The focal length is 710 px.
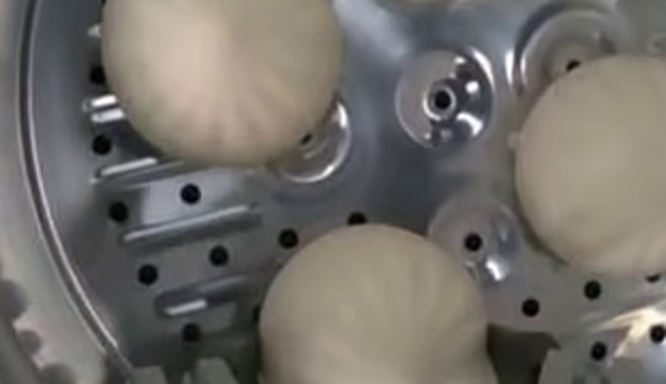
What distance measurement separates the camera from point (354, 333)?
0.760 ft

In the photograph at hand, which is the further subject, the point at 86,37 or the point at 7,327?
the point at 86,37

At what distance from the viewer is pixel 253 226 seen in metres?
0.242

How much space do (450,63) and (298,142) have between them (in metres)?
0.062

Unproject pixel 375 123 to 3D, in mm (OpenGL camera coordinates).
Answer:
(15, 23, -243)

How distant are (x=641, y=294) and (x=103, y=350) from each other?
18.4 cm

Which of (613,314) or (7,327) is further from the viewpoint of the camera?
(613,314)

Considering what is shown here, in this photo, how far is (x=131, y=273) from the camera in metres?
0.236

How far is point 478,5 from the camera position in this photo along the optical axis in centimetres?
24.2

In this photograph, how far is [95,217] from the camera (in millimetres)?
234

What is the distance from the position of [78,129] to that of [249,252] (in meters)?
0.069

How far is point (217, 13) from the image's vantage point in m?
0.197

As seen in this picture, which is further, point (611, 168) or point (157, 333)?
point (157, 333)

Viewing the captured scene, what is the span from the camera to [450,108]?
0.242 metres

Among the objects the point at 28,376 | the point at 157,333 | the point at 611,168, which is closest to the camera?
the point at 28,376

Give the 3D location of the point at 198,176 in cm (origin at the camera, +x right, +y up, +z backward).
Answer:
(-4.5, 0.5, -24.1)

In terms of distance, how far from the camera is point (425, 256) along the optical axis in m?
0.239

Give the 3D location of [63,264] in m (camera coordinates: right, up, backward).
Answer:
(-0.086, -0.023, -0.229)

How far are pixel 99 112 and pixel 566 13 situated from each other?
0.161m

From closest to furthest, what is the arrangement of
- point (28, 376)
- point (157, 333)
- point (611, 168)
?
point (28, 376), point (611, 168), point (157, 333)

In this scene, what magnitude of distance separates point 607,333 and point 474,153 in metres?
0.082

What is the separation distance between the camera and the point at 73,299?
0.229 meters
